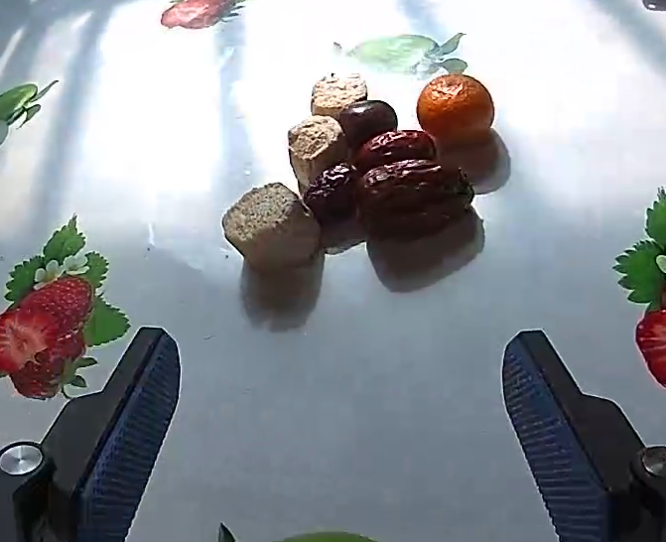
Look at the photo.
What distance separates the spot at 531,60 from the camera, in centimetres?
about 27 cm
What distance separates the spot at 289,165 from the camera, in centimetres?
about 26 cm
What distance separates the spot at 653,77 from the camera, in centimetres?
about 25 cm
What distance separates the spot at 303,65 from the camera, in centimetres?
about 31 cm
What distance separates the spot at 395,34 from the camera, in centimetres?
about 31 cm
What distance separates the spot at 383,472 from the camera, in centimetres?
about 18 cm
